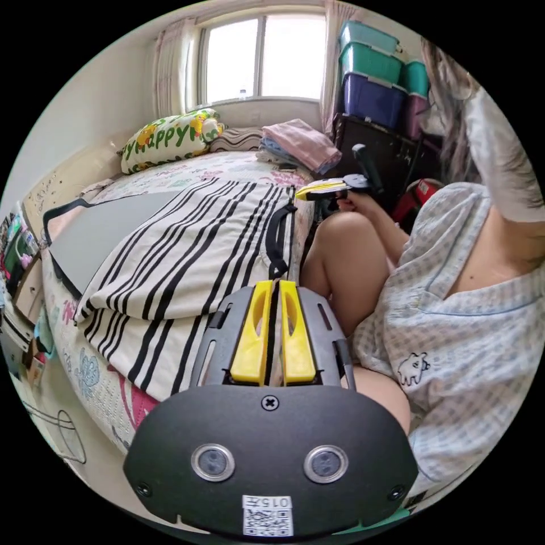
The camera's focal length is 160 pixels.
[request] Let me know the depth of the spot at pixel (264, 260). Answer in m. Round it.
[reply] Around 0.25 m
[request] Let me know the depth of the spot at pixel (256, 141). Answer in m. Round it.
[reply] Around 1.06 m
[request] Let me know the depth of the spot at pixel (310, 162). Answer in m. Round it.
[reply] Around 0.66 m
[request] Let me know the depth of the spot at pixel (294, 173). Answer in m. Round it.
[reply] Around 0.64 m
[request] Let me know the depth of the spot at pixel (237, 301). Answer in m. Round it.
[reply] Around 0.10 m
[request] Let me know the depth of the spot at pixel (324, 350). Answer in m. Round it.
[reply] Around 0.07 m
